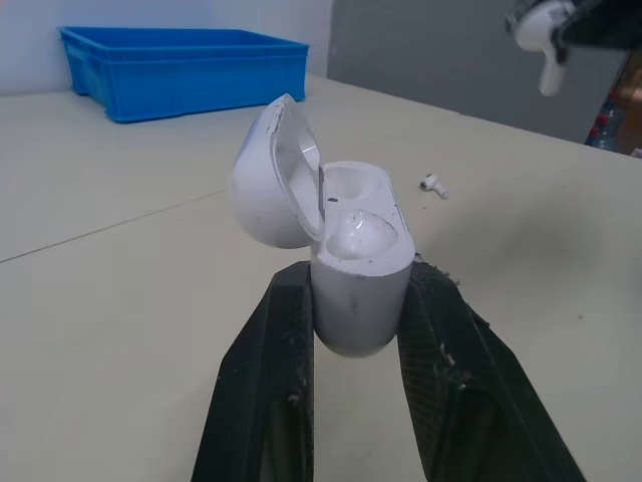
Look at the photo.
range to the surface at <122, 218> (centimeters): 29.4
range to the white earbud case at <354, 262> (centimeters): 7.4
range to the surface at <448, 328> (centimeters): 6.6
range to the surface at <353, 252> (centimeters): 7.7
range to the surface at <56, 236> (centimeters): 26.7
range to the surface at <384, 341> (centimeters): 8.4
